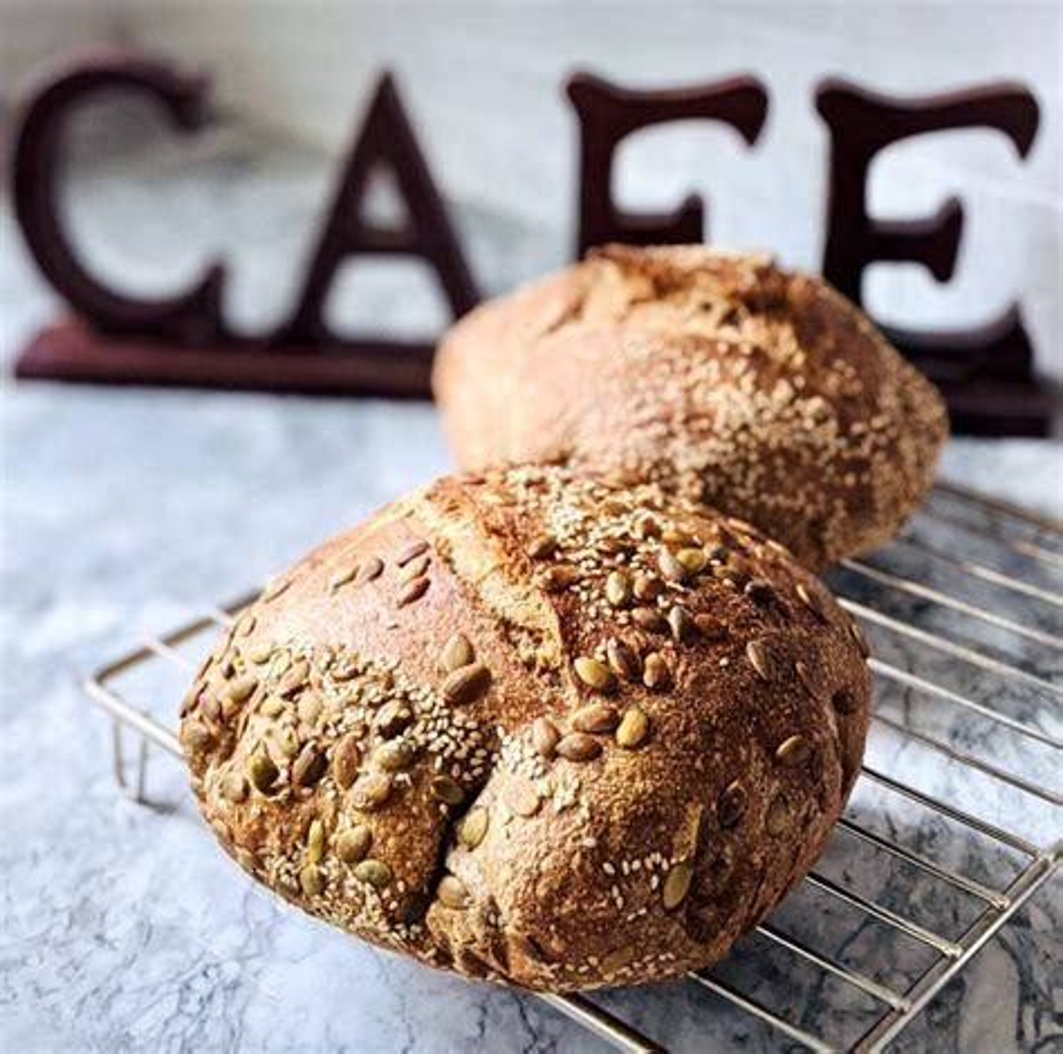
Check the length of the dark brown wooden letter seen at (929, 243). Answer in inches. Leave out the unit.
4.6

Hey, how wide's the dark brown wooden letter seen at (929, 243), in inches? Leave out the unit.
3.3

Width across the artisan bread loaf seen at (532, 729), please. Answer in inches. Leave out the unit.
6.8

